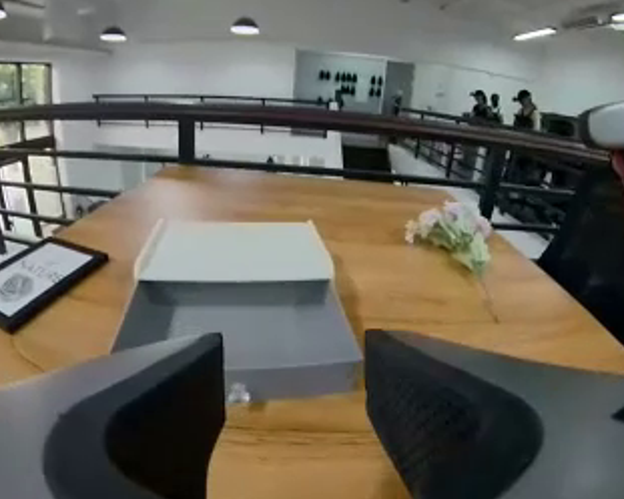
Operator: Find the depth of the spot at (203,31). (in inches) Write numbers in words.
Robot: Two hundred three inches
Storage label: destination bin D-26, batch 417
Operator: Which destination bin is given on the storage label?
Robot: D-26
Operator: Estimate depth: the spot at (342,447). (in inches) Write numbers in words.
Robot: Ten inches
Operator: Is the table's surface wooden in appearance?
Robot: Yes, it looks like wood.
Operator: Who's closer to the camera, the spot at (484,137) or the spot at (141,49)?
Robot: The spot at (484,137)
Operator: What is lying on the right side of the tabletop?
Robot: A sprig of pale flowers
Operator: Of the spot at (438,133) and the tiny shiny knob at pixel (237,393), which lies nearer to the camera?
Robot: The tiny shiny knob at pixel (237,393)
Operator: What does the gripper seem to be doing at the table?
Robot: It seems to be opening or closing a grey box.
